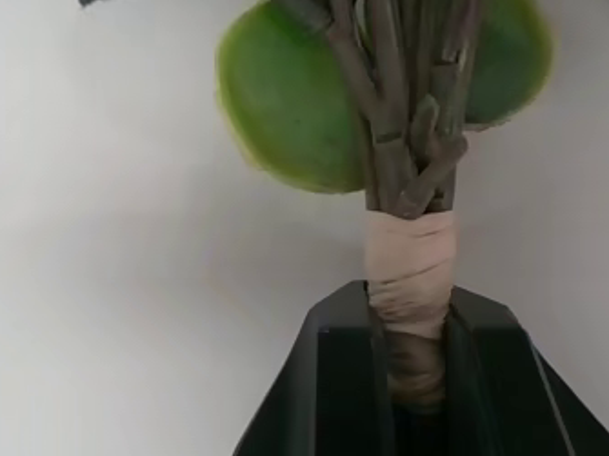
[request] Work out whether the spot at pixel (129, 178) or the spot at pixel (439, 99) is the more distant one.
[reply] The spot at pixel (129, 178).
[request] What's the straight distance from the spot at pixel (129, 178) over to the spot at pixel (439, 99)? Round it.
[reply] 6 centimetres.
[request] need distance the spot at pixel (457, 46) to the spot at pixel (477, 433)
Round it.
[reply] 4 centimetres.
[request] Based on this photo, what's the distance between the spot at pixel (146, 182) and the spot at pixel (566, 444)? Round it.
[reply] 8 centimetres.
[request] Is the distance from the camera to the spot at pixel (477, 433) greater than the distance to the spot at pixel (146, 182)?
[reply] No.
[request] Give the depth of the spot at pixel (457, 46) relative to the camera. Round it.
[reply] 9 centimetres.
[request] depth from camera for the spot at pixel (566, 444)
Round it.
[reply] 7 centimetres.
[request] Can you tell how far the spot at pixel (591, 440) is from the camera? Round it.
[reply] 7 centimetres.
